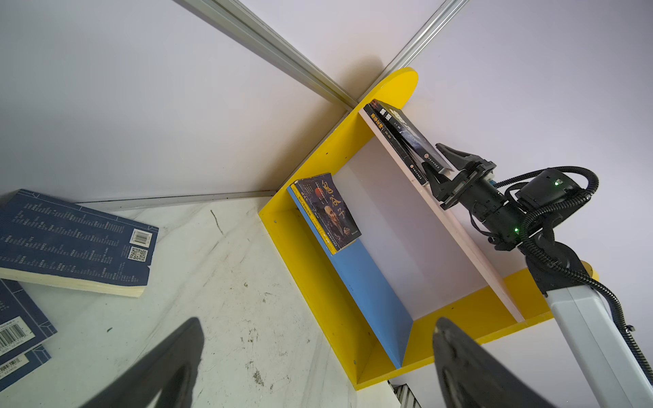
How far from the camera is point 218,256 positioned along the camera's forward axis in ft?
1.720

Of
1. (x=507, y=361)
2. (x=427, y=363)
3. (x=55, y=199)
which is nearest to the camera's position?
(x=55, y=199)

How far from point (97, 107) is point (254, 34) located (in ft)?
0.765

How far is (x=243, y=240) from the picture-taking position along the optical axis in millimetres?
600

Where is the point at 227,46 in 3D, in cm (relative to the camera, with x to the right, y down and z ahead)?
(-14.1, -21.8, 34.5)

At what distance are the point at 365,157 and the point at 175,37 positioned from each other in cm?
54.8

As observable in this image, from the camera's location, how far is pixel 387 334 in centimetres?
55.7

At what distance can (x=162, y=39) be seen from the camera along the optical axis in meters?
0.292

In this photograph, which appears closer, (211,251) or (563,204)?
(563,204)

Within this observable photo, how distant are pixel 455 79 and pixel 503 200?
0.359m

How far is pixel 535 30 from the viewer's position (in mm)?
511

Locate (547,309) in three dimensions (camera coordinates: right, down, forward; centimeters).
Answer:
(38.4, 17.1, 38.8)

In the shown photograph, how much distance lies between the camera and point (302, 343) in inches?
21.57

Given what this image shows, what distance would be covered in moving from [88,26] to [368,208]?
66.4 cm

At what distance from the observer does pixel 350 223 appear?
69.2 cm

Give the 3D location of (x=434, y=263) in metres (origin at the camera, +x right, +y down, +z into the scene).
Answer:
(0.324, 0.166, 0.654)

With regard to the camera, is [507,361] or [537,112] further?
[507,361]

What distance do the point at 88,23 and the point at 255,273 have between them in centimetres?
48.1

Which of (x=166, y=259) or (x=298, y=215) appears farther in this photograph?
(x=298, y=215)

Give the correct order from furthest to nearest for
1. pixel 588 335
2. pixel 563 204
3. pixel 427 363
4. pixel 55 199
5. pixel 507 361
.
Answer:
pixel 507 361 > pixel 427 363 > pixel 55 199 > pixel 563 204 > pixel 588 335

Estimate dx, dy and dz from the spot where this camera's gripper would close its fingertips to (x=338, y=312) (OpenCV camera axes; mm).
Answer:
(54, 261, 593)

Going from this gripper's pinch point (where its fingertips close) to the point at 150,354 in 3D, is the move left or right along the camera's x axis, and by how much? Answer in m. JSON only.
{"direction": "left", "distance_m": 0.053}

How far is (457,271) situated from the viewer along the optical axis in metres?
0.627

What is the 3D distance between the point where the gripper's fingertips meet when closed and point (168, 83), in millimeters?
395

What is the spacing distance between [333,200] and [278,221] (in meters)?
0.188

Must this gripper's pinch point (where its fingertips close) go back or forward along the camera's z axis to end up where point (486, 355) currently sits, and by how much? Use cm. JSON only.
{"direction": "back", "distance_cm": 2.3}

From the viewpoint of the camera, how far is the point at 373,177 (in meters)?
0.722
